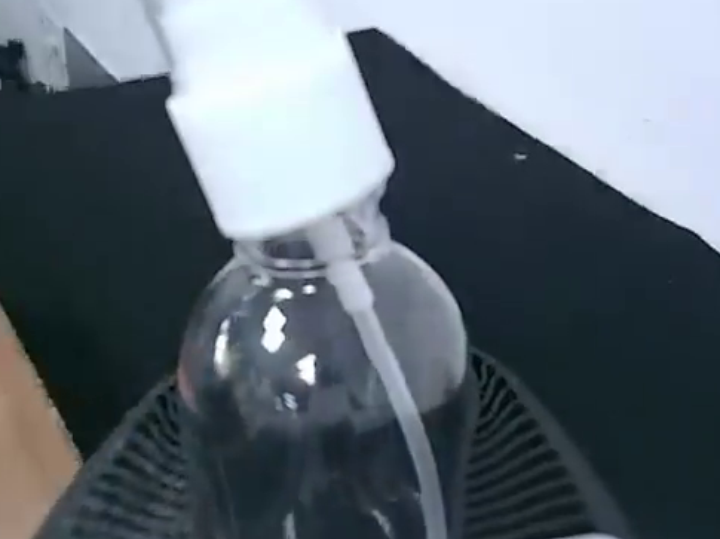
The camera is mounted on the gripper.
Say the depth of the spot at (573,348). Maybe 30.7 cm.
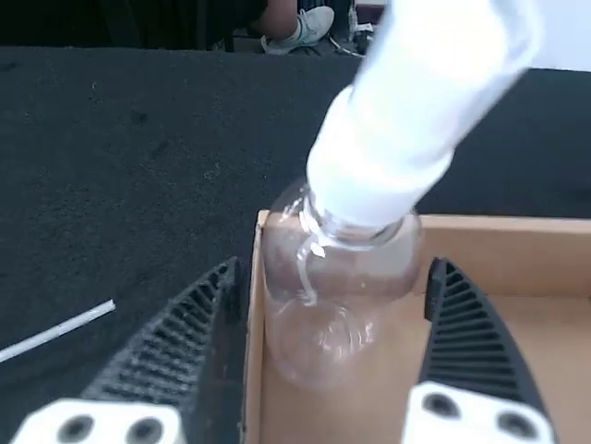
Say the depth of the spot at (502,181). Maybe 23.4 cm.
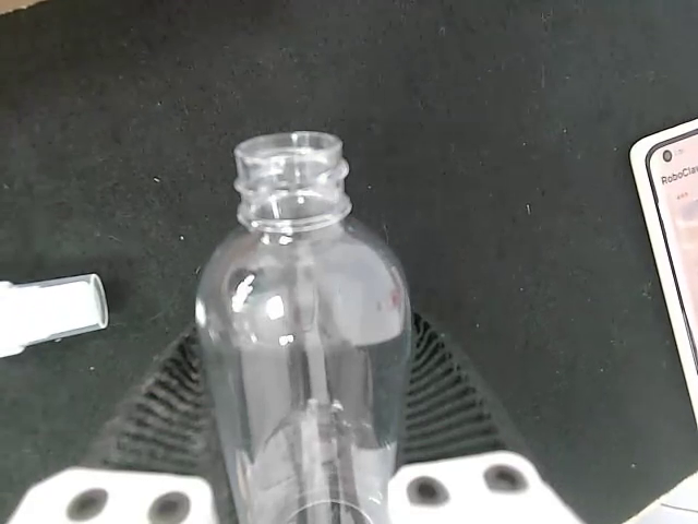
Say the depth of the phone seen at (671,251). Maybe 22.1 cm.
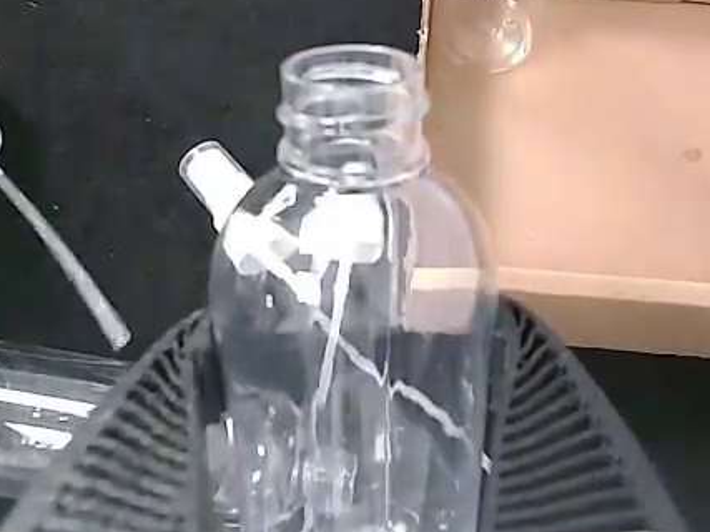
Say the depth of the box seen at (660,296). Maybe 19.0 cm.
